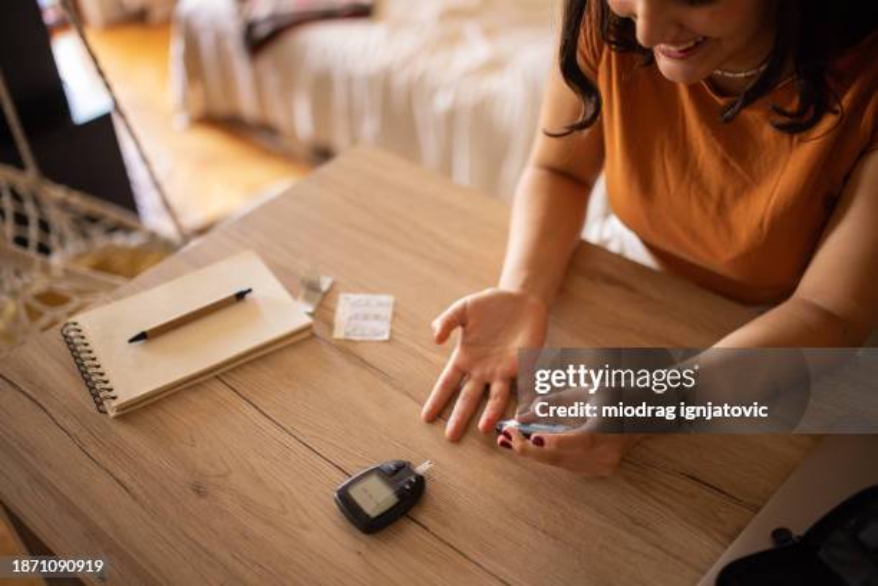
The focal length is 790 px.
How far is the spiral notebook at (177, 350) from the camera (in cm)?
96.8
